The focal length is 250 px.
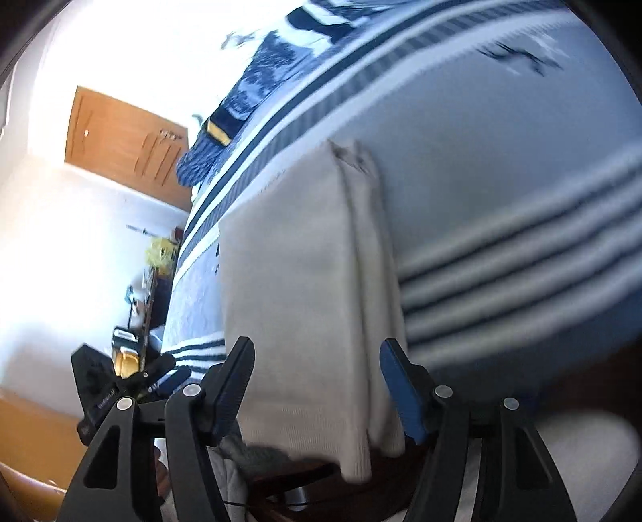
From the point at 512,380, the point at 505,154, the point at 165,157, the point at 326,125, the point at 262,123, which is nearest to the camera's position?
the point at 512,380

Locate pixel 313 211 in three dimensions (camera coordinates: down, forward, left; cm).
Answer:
(-5.8, 21.9, 0.3)

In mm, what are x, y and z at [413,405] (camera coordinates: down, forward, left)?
(46, 74, -34)

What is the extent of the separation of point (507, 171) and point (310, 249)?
0.591 ft

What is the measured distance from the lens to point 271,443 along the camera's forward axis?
18.8cm

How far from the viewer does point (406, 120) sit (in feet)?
0.744

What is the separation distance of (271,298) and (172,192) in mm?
2750

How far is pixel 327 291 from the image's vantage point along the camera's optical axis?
0.622ft

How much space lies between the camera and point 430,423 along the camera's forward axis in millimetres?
64

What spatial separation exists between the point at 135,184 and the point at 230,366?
9.720 feet

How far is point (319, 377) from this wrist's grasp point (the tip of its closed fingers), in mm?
60

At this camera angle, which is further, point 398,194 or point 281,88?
point 281,88

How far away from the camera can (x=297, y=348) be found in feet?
0.640

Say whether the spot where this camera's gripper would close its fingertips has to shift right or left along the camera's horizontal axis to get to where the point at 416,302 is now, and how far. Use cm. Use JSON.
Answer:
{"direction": "right", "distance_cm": 7.3}

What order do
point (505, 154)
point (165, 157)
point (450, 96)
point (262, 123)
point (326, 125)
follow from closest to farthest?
point (505, 154)
point (450, 96)
point (326, 125)
point (262, 123)
point (165, 157)

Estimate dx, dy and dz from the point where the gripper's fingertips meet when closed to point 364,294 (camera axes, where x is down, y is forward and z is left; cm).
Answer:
(-2.3, 4.9, -3.4)

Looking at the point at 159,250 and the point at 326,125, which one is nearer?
the point at 326,125

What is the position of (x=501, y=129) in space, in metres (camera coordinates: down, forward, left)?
(-0.129, 0.142, -0.163)

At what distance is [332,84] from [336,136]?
0.688 feet

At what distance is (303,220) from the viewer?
22.3 cm

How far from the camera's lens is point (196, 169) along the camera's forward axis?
1.040 m

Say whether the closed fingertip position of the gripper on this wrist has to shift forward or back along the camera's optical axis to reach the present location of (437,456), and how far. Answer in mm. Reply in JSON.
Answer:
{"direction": "back", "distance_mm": 82}

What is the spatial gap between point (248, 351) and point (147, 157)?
8.729 feet

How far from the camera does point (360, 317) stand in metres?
0.171

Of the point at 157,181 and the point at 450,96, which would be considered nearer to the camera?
the point at 450,96

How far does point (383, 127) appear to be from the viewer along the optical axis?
0.823 feet

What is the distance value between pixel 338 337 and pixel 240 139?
88.5cm
